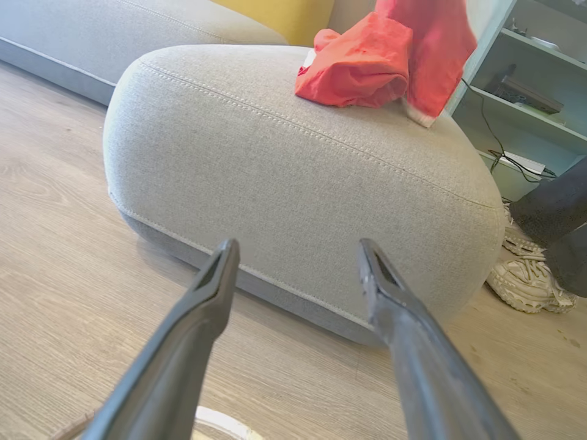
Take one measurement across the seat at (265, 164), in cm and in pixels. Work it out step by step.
Physical size ≈ 54.2 cm
Opposite edges: (114, 92), (487, 271)
Apparent size = sqrt((487 - 114)^2 + (271 - 92)^2) = 414 px
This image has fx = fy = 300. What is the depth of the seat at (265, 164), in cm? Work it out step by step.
Depth = focal length * physical size / apparent size = 300 * 54.2 / 414 = 39.3 cm
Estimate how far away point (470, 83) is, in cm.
136.2
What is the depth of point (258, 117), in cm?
35.7
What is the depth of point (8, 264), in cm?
44.6
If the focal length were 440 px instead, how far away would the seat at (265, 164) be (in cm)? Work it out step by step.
Depth = focal length * physical size / apparent size = 440 * 54.2 / 414 = 57.6 cm
